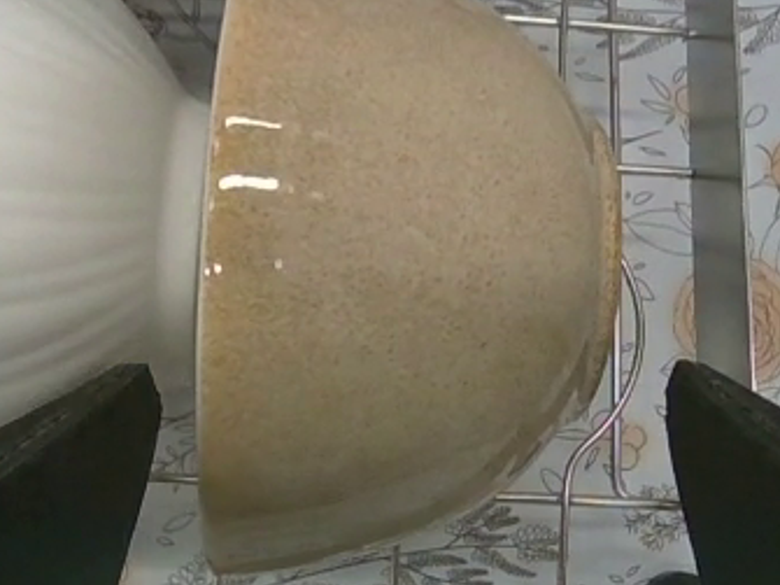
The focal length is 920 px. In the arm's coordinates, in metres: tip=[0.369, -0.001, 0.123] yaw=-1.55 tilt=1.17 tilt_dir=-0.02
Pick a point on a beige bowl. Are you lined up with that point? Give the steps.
Beige bowl: at (408, 287)
Spot straight below the gripper: (409, 386)
Offset right in the picture ≈ -0.003 m
Offset up in the picture ≈ 0.008 m
Picture right, in the arm's axes = (cos(yaw), sin(yaw)) = (cos(-1.55), sin(-1.55)) = (0.021, -1.000)
Picture up, in the arm's axes = (-sin(yaw), cos(yaw)) = (1.000, 0.021)
Move = offset right * picture right + offset up * picture up = -0.003 * (0.021, -1.000) + 0.008 * (1.000, 0.021) = (0.008, 0.003) m
New position = tip + move = (0.369, -0.001) + (0.008, 0.003) = (0.377, 0.002) m
Distance to move = sqrt(0.008^2 + 0.003^2) = 0.009 m
Lined up (within 0.02 m)? 0.009 < 0.02, so yes
